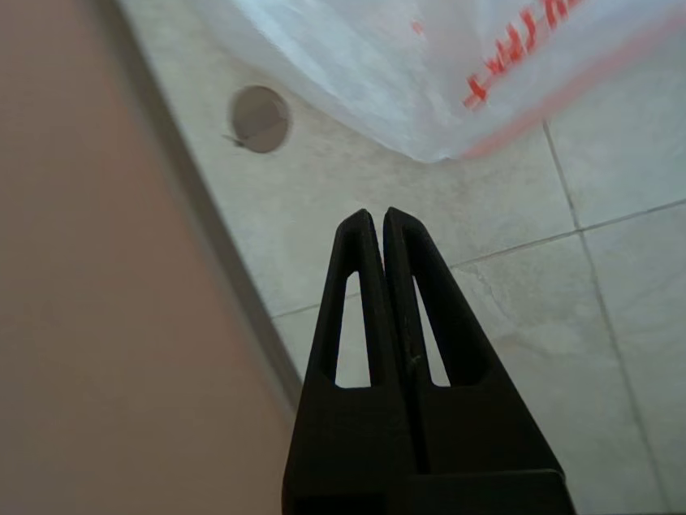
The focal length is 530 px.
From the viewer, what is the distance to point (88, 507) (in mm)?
312

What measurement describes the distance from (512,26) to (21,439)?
369 millimetres

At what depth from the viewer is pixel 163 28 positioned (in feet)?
1.548

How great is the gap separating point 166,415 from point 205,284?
123 mm

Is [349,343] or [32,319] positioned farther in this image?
[349,343]

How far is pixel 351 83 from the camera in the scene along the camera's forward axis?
36.1 centimetres

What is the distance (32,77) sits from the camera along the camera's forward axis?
0.372 metres

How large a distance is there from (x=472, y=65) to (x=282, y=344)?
32.2 cm

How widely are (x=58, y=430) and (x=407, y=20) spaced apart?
0.333 meters

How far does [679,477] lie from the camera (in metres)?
0.470

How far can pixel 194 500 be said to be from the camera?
0.386 metres

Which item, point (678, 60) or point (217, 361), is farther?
point (217, 361)

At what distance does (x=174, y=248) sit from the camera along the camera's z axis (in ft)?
1.467

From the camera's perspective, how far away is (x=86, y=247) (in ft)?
1.216

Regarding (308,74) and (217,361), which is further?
(217,361)

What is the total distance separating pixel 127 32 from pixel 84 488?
1.247 feet

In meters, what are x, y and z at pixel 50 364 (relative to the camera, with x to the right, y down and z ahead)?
(-0.180, 0.066, 0.319)

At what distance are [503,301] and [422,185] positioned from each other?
0.123 metres

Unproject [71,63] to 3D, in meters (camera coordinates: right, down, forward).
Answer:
(-0.216, -0.153, 0.409)

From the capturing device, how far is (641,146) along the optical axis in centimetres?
38.5

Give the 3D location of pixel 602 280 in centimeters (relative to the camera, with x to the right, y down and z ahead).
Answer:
(20.9, 1.9, 42.6)
